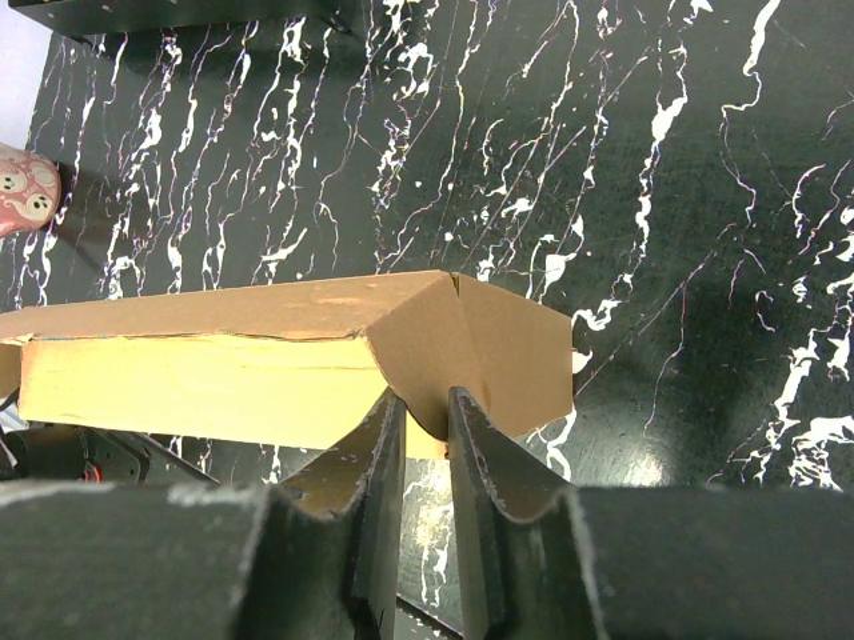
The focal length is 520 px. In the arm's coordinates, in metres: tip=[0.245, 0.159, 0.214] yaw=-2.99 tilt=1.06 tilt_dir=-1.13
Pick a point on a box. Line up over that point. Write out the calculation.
Box: pixel (276, 363)
Spot straight below the gripper: (498, 391)
Offset right in the picture ~ -0.076 m
Offset up in the picture ~ 0.012 m
Picture right, in the arm's axes = (cos(yaw), sin(yaw)) = (cos(-2.99), sin(-2.99)) = (-0.989, -0.151)
Picture up, in the arm's axes = (-sin(yaw), cos(yaw)) = (0.151, -0.989)
Move = offset right * picture right + offset up * picture up = -0.076 * (-0.989, -0.151) + 0.012 * (0.151, -0.989) = (0.077, 0.000) m
New position = tip + move = (0.245, 0.159) + (0.077, 0.000) = (0.322, 0.159) m
Distance to move = sqrt(0.077**2 + 0.000**2) = 0.077 m
Lined up already (within 0.02 m)? 0.077 >= 0.02, so no
